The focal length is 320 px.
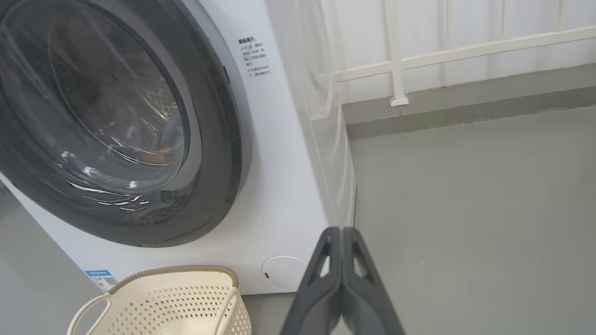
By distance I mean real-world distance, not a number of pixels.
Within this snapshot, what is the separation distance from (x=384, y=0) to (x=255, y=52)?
0.735 metres

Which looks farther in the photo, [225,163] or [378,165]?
[378,165]

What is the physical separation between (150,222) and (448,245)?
555 millimetres

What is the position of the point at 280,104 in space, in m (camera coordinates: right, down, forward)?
(-0.022, -0.080, 0.414)

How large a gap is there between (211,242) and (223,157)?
0.219 meters

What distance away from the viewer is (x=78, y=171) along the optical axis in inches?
21.74

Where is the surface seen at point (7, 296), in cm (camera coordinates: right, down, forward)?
(-79.5, 35.4, 89.0)

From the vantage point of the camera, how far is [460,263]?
0.564 m

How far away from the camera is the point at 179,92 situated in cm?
40.4

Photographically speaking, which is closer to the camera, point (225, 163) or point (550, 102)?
point (225, 163)

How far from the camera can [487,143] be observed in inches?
35.47

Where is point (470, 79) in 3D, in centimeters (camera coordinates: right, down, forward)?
(62.7, -32.2, 110.0)

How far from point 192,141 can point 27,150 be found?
304mm

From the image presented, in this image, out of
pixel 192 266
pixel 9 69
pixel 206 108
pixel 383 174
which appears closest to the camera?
pixel 206 108

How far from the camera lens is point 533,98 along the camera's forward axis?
0.950 metres

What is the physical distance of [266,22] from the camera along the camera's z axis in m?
0.371

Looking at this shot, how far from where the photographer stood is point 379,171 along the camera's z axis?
3.042 ft

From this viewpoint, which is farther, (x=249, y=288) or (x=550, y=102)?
(x=550, y=102)

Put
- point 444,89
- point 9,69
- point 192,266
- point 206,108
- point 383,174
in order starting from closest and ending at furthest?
point 206,108, point 9,69, point 192,266, point 383,174, point 444,89

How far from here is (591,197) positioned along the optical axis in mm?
603

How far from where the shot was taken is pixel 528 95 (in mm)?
949

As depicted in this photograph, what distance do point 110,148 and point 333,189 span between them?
397 mm

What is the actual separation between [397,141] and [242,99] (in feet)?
2.539
